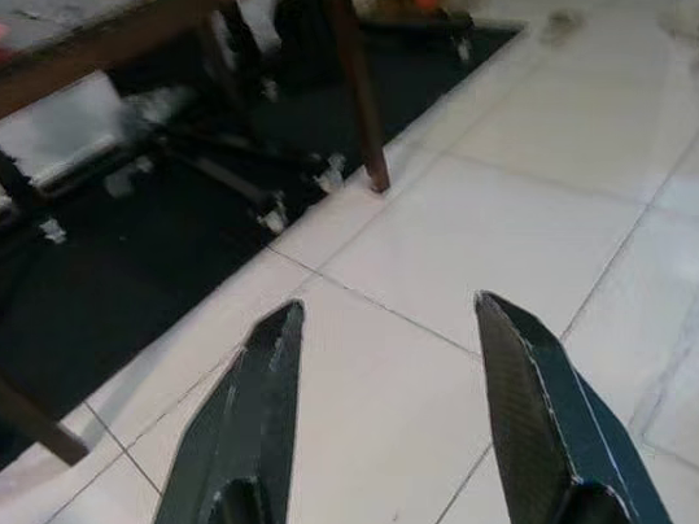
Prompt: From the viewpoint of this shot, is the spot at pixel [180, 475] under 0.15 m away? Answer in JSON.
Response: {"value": true}

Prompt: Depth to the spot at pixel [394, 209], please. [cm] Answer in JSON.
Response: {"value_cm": 121.9}

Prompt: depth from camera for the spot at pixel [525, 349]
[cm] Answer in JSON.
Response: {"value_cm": 8.3}

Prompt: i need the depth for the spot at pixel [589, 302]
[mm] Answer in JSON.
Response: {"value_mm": 946}

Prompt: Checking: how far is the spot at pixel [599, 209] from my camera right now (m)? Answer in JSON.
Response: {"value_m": 1.091}

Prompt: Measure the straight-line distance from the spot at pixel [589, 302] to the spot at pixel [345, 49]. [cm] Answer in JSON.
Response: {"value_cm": 67.0}

